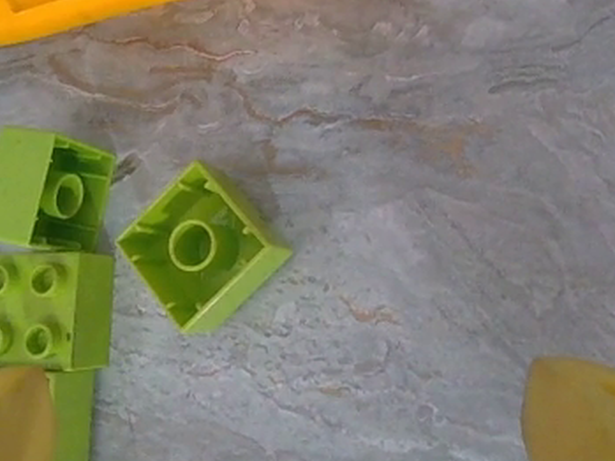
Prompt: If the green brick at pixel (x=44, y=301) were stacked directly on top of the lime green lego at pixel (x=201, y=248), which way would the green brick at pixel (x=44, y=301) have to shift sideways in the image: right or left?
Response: right

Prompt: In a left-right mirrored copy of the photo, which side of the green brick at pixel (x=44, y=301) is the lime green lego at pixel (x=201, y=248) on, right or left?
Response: left

